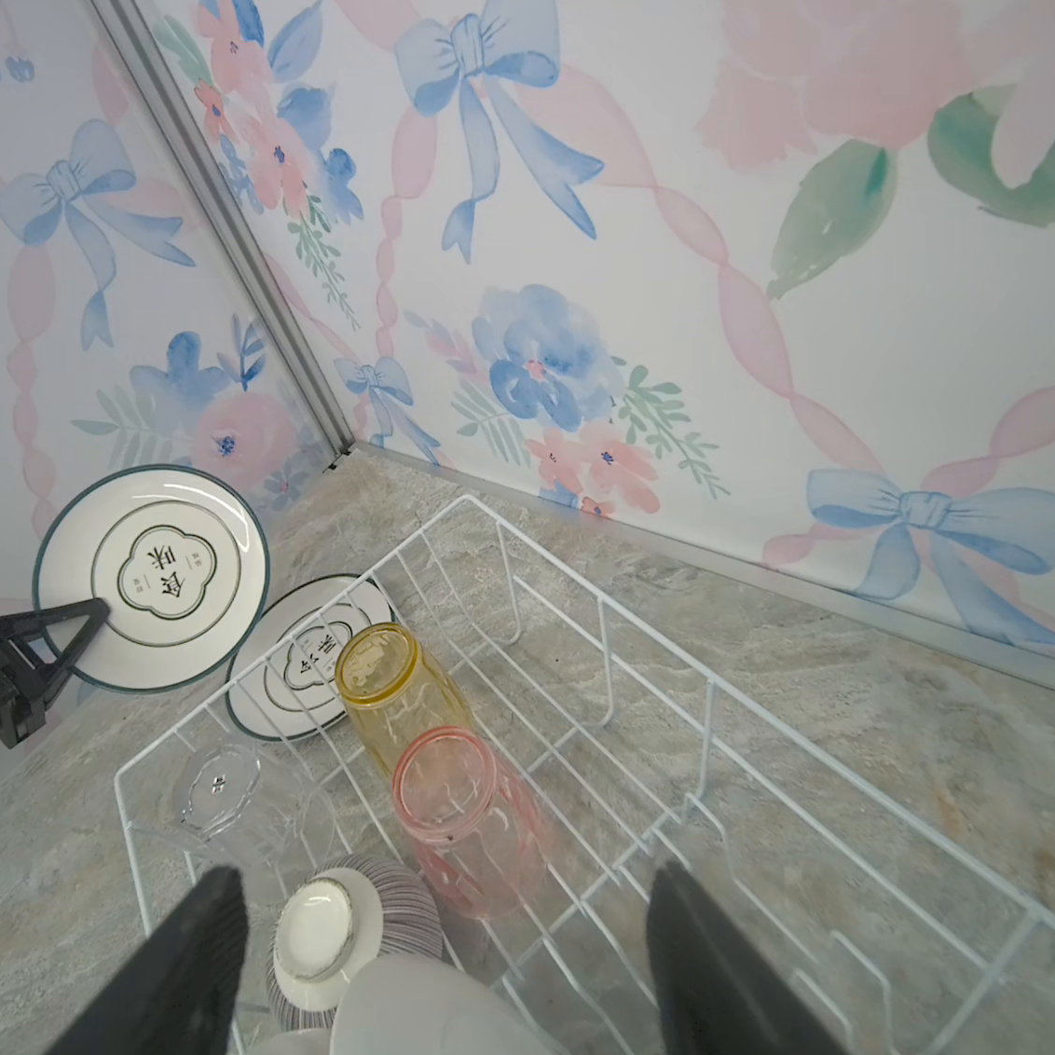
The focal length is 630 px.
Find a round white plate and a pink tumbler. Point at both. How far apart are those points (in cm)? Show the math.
Round white plate: pixel (154, 541), depth ≈ 52.3 cm
Pink tumbler: pixel (465, 806), depth ≈ 34.1 cm
Gap across the image ≈ 28.7 cm
Depth gap = 52.3 - 34.1 = 18.2 cm
Straight-line distance = √(gap across the image² + depth gap²) = √(28.7² + 18.2²) = 34.0 cm
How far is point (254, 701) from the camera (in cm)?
58.6
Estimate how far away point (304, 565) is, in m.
0.726
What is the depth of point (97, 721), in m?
0.669
